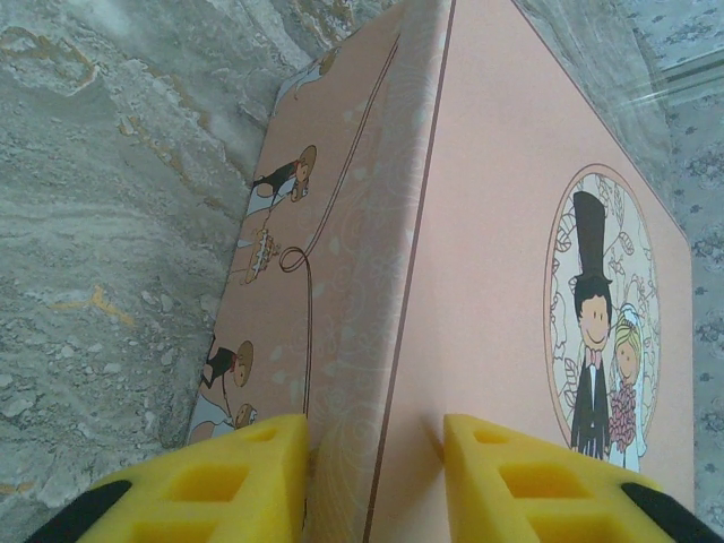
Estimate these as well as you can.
For this image, determine the depth of the spot at (122, 146). (in millimetres)
Answer: About 133 millimeters
How far does the spot at (398, 444) lie from the point of view of this shot (millimetres)?
Answer: About 87 millimeters
What is the distance between the camera and the spot at (705, 284) (millimetres)?
Answer: About 573 millimeters
